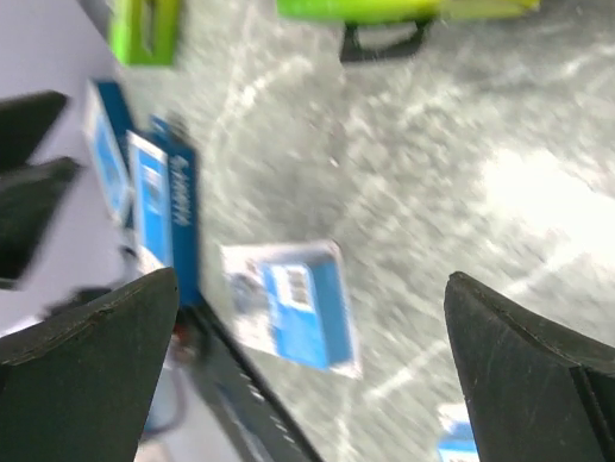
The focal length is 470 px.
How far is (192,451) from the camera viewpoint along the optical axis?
0.719m

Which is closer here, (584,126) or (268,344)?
(584,126)

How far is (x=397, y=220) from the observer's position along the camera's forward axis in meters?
0.286

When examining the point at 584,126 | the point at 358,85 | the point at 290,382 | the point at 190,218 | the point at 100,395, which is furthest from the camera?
the point at 190,218

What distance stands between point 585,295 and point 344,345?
18.0 centimetres

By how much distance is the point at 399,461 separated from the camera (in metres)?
0.329

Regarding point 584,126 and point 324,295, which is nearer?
point 584,126

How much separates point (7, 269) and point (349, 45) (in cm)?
23.2

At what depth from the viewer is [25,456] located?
0.078 metres

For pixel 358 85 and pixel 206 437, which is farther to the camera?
pixel 206 437

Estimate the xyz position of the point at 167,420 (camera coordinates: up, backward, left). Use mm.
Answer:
(-322, -804, 238)

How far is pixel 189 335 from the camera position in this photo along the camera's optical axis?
0.607 meters

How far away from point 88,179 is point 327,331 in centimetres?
61.2

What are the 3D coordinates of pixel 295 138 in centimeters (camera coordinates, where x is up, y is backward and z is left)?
(7.1, -35.8, 0.9)

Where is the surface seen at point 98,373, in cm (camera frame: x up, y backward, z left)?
(-3.0, -10.0, 4.4)

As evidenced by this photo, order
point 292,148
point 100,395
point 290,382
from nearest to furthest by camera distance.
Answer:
point 100,395
point 292,148
point 290,382

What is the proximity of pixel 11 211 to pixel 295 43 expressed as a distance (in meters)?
0.212

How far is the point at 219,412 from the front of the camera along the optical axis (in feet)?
1.905

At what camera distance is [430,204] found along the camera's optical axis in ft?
0.865

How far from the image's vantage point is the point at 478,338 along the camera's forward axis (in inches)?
4.37

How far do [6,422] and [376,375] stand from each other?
285 mm

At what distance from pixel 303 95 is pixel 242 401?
0.351 metres

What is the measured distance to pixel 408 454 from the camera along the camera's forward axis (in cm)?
31.9
